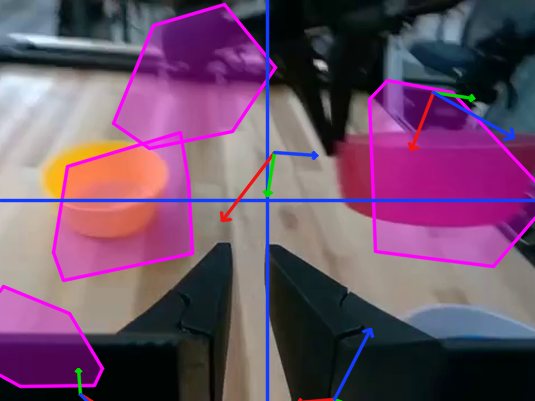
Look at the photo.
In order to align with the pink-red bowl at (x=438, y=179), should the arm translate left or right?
right
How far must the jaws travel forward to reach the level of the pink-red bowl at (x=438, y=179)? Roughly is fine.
83 mm
